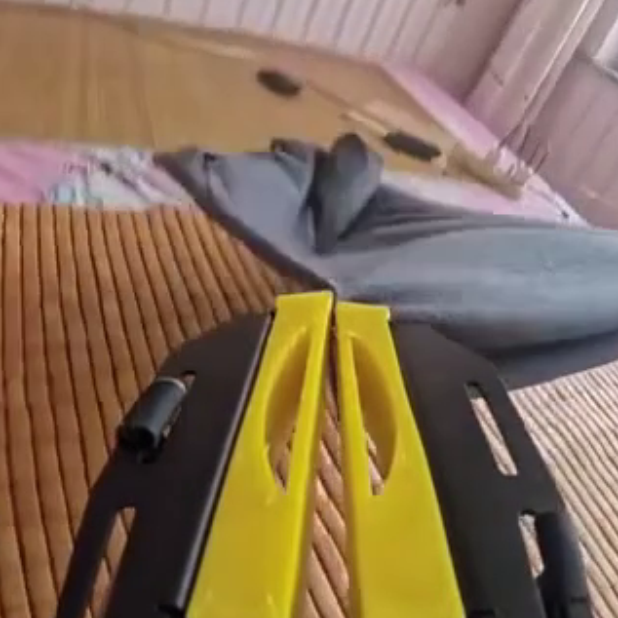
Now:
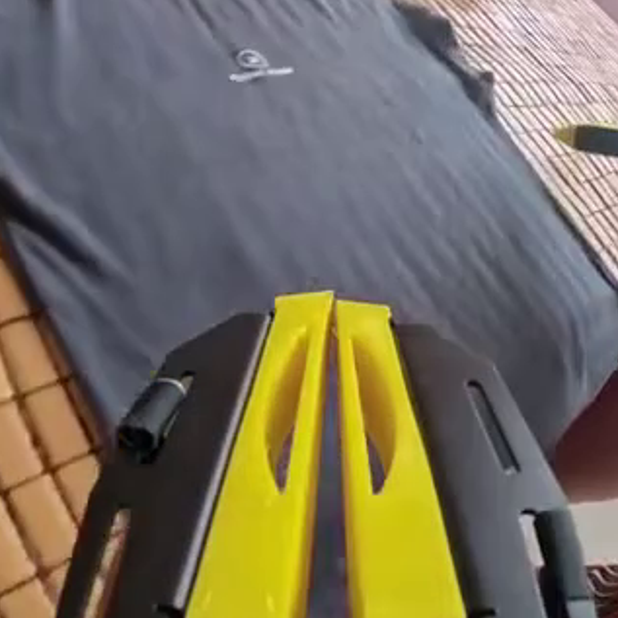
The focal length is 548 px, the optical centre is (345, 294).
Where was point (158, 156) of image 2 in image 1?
hidden
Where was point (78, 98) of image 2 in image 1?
hidden
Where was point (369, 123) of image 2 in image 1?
hidden
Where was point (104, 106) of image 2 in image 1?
hidden
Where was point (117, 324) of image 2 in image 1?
out of view
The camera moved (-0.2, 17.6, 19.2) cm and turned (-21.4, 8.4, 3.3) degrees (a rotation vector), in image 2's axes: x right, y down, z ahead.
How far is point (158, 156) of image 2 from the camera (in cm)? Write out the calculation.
Match in image 1: hidden, so can't triangulate
Depth ≈ 35.7 cm
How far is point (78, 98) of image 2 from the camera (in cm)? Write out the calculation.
Match in image 1: hidden, so can't triangulate
Depth ≈ 35.1 cm
